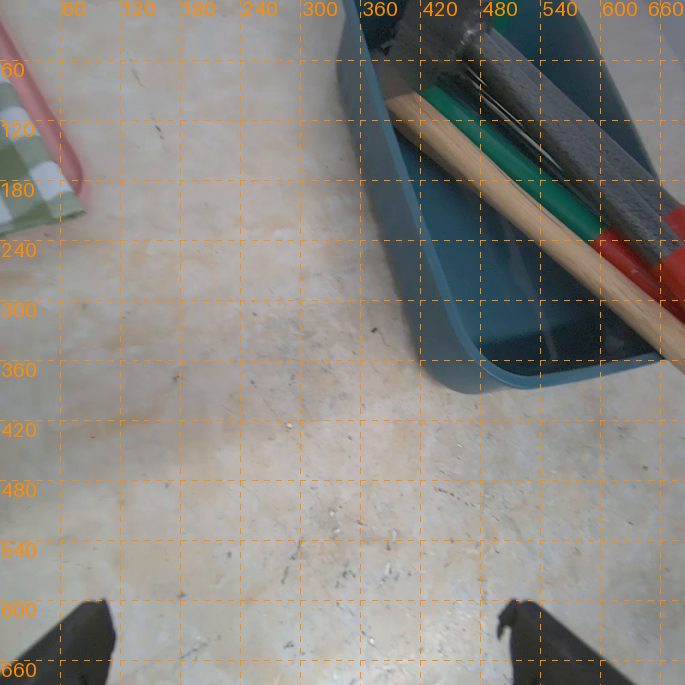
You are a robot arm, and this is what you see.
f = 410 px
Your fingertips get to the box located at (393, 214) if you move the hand 72 mm right, 54 mm up and 254 mm forward.
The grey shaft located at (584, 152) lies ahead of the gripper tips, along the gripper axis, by 273 mm.
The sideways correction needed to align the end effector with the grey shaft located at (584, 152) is 210 mm right.
